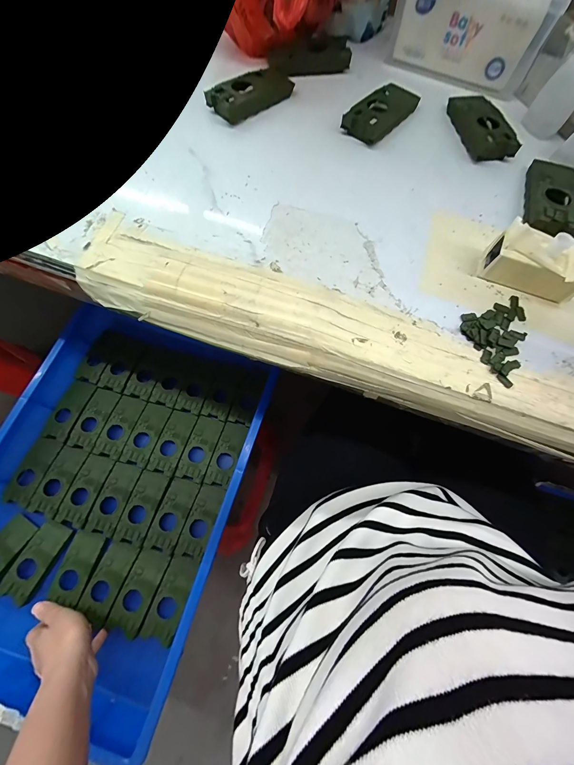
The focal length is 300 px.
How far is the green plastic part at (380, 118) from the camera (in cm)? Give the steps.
Edges: (351, 136), (407, 89)
True size ≈ 8.5 cm
Size in the image = √((407 − 351)² + (136 − 89)²) = 73 px
Depth = focal length × true size ÷ size in the image = 300 × 8.5 ÷ 73 = 34.9 cm
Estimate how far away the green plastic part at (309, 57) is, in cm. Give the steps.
Edges: (267, 58), (351, 53)
True size ≈ 10.8 cm
Size in the image = √((351 − 267)² + (58 − 53)²) = 84 px
Depth = focal length × true size ÷ size in the image = 300 × 10.8 ÷ 84 = 38.6 cm
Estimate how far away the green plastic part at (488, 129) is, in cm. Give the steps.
Edges: (466, 96), (501, 160)
True size ≈ 8.6 cm
Size in the image = √((501 − 466)² + (160 − 96)²) = 73 px
Depth = focal length × true size ÷ size in the image = 300 × 8.6 ÷ 73 = 35.3 cm
